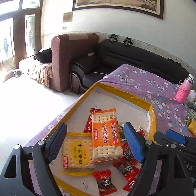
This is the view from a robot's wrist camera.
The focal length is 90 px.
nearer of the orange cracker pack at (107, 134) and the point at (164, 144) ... point at (164, 144)
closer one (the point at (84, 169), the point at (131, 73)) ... point at (84, 169)
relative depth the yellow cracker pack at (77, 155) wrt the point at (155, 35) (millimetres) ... -956
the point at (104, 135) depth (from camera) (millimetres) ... 178
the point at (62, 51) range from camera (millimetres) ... 1040
